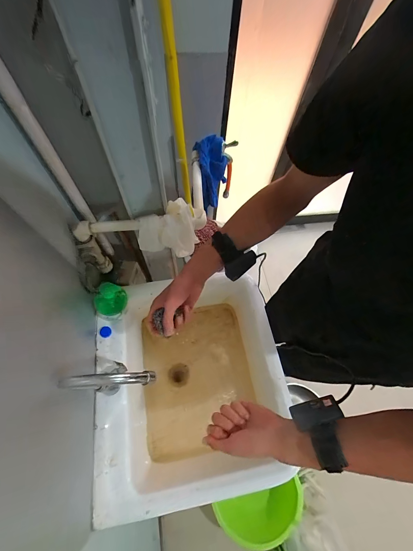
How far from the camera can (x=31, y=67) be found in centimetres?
35.4

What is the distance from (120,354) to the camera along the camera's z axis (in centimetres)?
67.2

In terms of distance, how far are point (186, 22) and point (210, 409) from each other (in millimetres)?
1100

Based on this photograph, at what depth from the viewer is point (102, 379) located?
365 millimetres

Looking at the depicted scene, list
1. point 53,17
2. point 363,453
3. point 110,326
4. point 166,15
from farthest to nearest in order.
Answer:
point 110,326 → point 166,15 → point 363,453 → point 53,17

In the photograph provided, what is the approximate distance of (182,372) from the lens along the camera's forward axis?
2.645ft

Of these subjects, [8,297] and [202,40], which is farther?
[202,40]

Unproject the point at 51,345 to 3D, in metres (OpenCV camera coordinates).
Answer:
(-0.388, 0.174, 0.598)

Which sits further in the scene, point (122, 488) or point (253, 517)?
point (253, 517)

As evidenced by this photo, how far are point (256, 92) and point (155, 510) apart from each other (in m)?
1.317

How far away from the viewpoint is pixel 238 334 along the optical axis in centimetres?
87.1

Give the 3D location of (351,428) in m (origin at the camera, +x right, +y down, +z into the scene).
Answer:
(0.212, 0.224, 0.350)

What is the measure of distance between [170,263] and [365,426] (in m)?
0.702

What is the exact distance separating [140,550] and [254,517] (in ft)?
1.788

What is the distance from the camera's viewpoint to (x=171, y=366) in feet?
2.652

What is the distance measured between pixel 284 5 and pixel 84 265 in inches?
40.98

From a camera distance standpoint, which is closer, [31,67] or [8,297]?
[31,67]

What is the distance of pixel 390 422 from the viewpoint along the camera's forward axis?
0.334 meters

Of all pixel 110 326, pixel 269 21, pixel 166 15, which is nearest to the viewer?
pixel 166 15

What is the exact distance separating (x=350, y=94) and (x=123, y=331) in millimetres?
697

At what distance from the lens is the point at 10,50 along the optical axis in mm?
337

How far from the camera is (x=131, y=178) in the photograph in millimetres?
520

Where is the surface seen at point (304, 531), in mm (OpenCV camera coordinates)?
(438, 1148, 1074)
